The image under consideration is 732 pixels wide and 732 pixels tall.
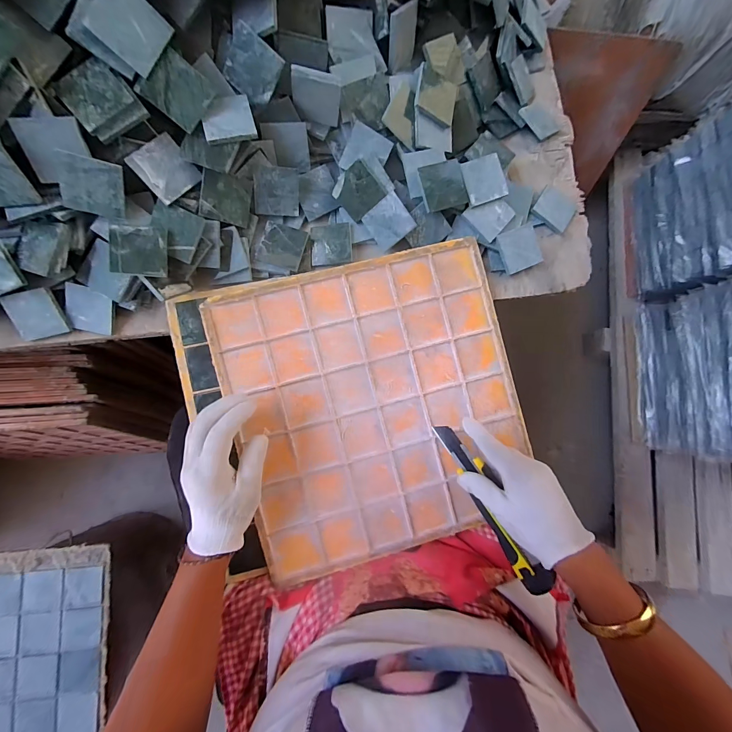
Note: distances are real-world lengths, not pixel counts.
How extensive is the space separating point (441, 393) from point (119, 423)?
53.5cm

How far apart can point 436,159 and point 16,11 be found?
1.249ft

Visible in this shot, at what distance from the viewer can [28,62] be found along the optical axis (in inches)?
10.80

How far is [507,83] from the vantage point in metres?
0.42

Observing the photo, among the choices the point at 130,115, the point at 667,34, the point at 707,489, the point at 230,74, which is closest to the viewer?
the point at 130,115

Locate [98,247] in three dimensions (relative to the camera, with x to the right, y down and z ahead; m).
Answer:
(-0.281, -0.125, 0.345)

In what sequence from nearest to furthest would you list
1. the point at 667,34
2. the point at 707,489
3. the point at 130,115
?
the point at 130,115 < the point at 667,34 < the point at 707,489

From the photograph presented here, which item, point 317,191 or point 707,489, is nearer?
point 317,191

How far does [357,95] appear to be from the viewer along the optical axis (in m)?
0.36

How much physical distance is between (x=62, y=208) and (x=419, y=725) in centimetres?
50.9

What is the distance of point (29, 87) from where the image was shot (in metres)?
0.28

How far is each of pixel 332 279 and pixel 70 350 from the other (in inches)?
16.75

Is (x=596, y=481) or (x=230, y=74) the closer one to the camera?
(x=230, y=74)

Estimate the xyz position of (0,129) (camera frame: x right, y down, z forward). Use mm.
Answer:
(-307, -199, 276)

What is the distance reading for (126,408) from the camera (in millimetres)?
563

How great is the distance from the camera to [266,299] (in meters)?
0.38

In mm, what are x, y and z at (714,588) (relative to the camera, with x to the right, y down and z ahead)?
(849, 540, 799)

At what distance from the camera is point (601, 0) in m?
0.60

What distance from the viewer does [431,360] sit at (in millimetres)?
387

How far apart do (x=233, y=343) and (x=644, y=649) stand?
0.48m

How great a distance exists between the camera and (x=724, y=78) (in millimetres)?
692

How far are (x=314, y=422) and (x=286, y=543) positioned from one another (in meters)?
0.14

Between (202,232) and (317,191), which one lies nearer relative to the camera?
(202,232)
